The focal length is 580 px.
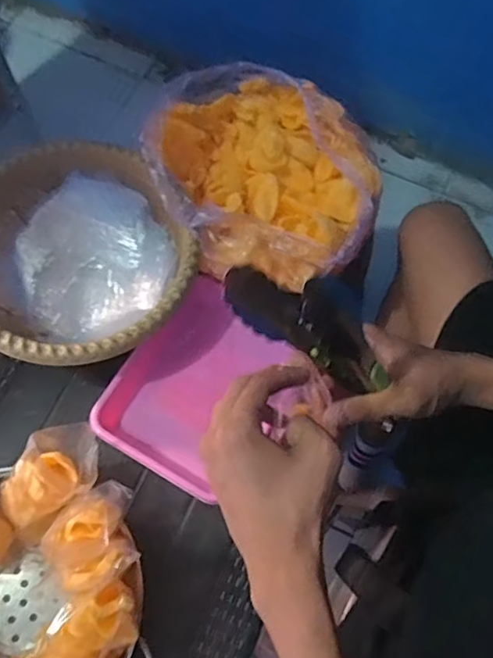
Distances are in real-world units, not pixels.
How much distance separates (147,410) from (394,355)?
0.33 m

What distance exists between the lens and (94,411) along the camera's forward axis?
2.147 feet

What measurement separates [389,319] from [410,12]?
0.69 m

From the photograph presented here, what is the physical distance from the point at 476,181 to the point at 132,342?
1.12m

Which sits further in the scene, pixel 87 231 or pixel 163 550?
pixel 87 231

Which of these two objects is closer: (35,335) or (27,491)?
(27,491)

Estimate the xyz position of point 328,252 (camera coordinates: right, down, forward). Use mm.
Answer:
(92, -86, 649)

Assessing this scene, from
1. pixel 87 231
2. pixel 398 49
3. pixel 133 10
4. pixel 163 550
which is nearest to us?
pixel 163 550

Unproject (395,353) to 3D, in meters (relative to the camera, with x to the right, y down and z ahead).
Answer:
(0.116, 0.019, 0.448)

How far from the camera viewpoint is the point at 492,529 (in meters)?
0.39

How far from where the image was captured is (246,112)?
0.78m

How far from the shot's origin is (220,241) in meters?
0.67

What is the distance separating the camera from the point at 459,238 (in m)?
0.68

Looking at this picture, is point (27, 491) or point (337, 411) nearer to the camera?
point (337, 411)

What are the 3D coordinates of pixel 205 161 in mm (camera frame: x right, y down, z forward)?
(-52, -218, 759)

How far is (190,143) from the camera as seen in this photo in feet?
2.52

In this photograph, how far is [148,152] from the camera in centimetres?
67.4

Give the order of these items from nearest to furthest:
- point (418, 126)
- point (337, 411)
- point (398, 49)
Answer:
point (337, 411)
point (398, 49)
point (418, 126)

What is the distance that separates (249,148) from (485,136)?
0.89 metres

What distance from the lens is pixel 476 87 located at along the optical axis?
49.27 inches

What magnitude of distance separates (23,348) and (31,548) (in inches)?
9.17

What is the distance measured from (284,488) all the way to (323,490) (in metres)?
0.03

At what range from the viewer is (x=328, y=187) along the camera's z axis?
28.63 inches
